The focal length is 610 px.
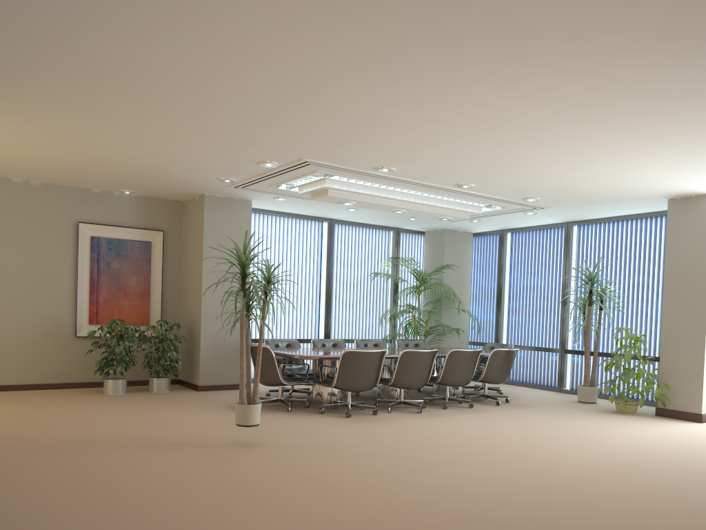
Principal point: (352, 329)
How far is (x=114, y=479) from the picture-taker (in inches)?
179

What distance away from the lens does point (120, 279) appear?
9523 mm

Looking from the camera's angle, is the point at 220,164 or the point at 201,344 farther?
the point at 201,344

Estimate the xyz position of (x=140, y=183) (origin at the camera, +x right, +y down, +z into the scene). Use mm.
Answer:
(-3030, -2092, 8690)

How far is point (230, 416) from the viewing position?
7346 mm

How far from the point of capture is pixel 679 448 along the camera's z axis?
6383mm

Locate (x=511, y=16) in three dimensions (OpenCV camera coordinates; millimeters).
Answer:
(914, -1797, 3495)

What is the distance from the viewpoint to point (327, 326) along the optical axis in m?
11.5

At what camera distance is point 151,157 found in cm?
715

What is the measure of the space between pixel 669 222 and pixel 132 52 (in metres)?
7.33

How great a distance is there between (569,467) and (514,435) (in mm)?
1367

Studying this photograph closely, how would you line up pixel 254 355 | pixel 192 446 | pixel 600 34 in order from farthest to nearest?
pixel 254 355
pixel 192 446
pixel 600 34

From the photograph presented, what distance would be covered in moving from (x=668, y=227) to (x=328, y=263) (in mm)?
5683

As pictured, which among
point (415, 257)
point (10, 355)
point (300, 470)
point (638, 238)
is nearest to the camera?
point (300, 470)

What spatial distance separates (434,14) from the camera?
3.50 meters

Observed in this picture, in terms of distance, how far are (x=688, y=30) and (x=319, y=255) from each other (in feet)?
27.1

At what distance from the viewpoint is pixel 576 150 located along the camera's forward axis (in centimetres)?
622

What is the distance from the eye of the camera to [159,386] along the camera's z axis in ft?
30.0

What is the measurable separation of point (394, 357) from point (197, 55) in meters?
4.96

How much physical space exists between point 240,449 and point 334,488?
4.76 feet

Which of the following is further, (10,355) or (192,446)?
(10,355)

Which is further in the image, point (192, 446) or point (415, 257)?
point (415, 257)

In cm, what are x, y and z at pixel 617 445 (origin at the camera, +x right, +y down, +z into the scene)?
(280, 123, 645)
